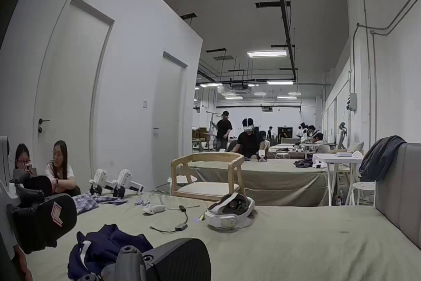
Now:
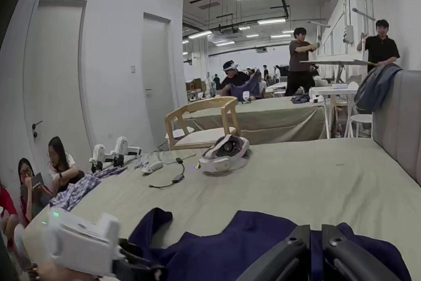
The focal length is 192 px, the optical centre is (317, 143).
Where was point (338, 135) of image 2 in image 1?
[339, 201]
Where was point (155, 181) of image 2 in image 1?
[156, 224]
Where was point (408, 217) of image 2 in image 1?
out of view
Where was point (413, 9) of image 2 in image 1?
[414, 77]
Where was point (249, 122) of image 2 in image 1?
[252, 180]
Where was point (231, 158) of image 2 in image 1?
[237, 217]
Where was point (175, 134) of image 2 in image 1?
[178, 179]
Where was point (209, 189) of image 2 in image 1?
[213, 244]
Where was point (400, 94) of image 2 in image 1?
[404, 166]
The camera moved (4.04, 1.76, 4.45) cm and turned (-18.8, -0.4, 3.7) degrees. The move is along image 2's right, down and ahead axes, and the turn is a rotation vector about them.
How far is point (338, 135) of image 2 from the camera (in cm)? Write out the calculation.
In image 1: (339, 201)
Lens distortion: small
Corrected for the turn = (339, 201) rotated by (18.8, 0.4, -3.7) degrees = (341, 135)
Shift in x = 341 - 338 = 3 px, too small to triangulate
Depth ≈ 226.8 cm
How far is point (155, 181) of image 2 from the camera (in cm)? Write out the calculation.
In image 1: (156, 224)
Lens distortion: too large to triangulate
Depth ≈ 65.3 cm
